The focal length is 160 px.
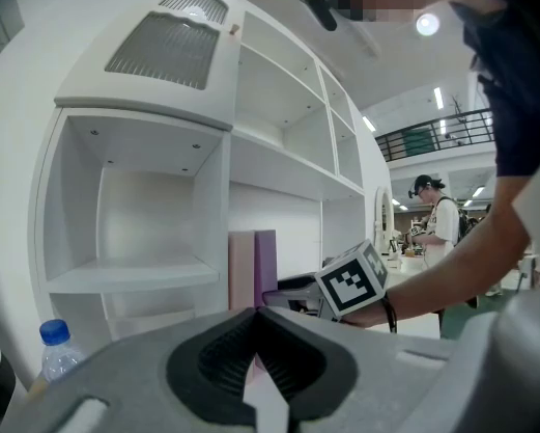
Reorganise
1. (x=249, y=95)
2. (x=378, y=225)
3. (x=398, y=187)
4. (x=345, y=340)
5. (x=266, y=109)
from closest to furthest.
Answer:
(x=345, y=340) < (x=249, y=95) < (x=266, y=109) < (x=378, y=225) < (x=398, y=187)

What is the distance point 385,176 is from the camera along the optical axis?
1961 mm

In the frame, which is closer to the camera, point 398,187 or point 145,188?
point 145,188

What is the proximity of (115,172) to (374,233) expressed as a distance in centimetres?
188.1

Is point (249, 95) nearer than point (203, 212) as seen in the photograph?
No

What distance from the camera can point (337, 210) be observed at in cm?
81.3

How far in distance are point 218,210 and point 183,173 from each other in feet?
0.776

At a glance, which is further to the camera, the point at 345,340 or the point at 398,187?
the point at 398,187

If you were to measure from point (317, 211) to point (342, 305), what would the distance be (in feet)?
2.444

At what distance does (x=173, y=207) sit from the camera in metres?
0.400

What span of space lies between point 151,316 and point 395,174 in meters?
4.853

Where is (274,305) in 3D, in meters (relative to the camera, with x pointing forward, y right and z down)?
(0.242, 0.009, 0.152)

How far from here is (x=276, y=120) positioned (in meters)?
0.657

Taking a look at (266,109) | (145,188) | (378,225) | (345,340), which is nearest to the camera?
(345,340)

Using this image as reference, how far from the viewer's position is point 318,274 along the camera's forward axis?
188mm

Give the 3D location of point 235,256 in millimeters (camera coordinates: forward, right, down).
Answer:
(246, -56, 66)

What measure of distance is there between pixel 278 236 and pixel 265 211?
126mm

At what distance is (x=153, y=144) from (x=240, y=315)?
0.317 metres

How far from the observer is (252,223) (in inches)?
24.02

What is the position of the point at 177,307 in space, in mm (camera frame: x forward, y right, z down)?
(388, -285, 281)

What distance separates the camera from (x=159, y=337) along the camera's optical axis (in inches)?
2.10

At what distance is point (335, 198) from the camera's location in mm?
804

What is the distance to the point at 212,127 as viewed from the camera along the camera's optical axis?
0.792 ft
